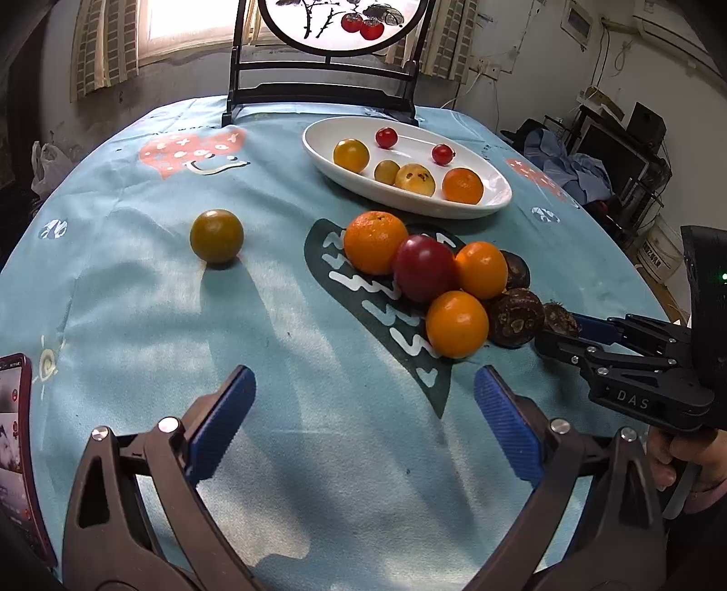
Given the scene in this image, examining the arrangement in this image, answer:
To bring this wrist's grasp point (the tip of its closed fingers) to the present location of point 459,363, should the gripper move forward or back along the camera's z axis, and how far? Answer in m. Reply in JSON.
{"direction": "forward", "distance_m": 0.030}

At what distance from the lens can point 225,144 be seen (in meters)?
0.30

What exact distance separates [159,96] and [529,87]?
5.674ft

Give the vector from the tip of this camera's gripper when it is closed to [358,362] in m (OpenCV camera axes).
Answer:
(-0.003, 0.006, 0.019)

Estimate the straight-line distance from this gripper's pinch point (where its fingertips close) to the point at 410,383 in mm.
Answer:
34

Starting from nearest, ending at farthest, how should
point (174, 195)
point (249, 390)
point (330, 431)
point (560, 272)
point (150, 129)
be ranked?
point (249, 390) < point (330, 431) < point (174, 195) < point (560, 272) < point (150, 129)

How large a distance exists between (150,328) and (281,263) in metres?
0.10

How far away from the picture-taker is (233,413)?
0.09 m

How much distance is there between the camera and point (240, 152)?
29.3cm

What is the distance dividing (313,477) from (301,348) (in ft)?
0.23

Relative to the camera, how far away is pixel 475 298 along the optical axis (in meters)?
0.16

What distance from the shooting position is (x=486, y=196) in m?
0.30

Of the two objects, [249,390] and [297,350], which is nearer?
[249,390]

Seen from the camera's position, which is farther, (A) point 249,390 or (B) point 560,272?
(B) point 560,272

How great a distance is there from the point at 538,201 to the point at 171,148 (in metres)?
0.53

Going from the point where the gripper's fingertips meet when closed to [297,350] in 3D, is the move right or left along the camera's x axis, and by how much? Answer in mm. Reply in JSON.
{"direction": "left", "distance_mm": 36}

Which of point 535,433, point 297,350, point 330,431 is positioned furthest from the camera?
point 297,350

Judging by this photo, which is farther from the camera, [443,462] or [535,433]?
[443,462]

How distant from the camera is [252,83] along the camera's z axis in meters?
0.81

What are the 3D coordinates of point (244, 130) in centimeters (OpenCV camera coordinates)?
(-17.1, -22.8, 33.0)

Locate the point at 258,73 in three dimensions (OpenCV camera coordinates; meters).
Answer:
(-0.402, -0.825, 0.781)

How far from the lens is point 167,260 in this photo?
16.7cm

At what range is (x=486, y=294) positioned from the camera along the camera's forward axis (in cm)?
16.1

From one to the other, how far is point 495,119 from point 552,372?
4.689ft

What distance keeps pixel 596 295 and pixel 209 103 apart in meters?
0.78

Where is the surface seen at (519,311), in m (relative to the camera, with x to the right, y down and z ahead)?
(0.097, 0.014, 0.155)

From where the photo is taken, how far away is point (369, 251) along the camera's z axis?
179mm
